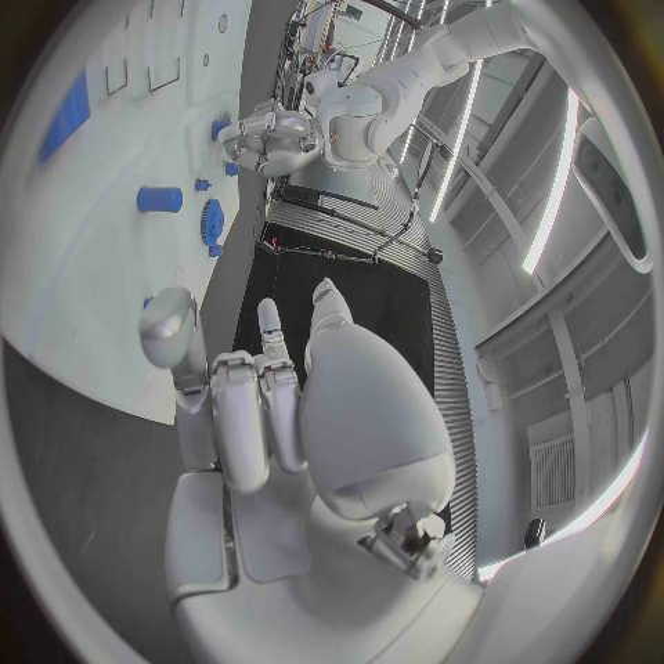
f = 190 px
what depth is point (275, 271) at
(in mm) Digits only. 1022
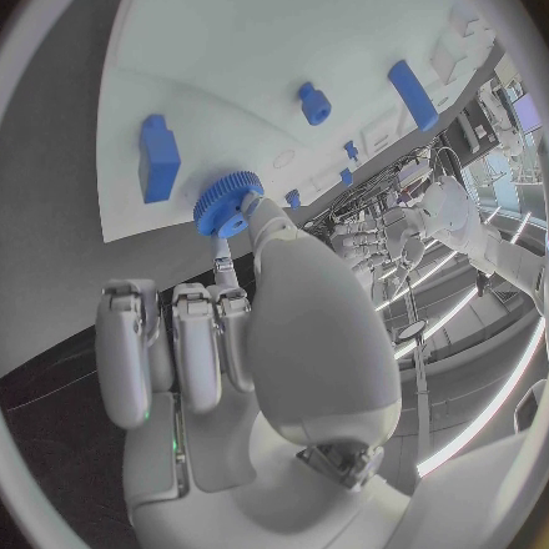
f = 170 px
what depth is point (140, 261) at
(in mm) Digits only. 170
